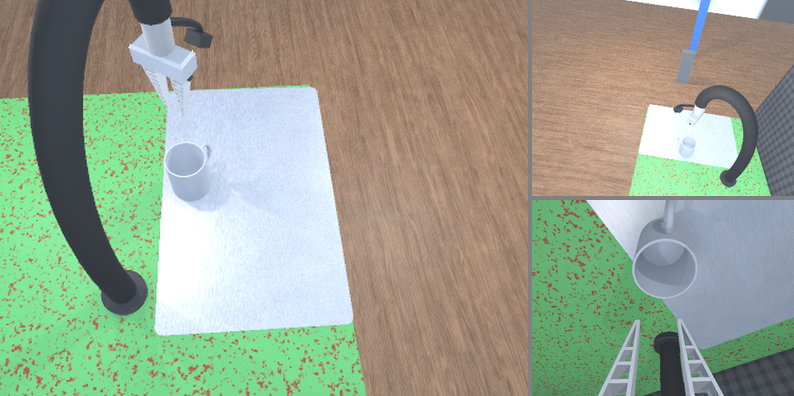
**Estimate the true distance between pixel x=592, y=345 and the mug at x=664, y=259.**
Estimated: 340 mm.

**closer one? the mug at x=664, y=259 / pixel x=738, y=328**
The mug at x=664, y=259 is nearer the lens.

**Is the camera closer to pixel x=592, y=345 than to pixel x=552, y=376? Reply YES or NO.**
YES.

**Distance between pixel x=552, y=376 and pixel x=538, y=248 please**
Somewhere around 488 mm.

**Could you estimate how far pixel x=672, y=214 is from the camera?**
Roughly 215 mm from the viewpoint.

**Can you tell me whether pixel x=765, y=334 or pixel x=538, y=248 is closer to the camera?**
Pixel x=538, y=248 is closest.

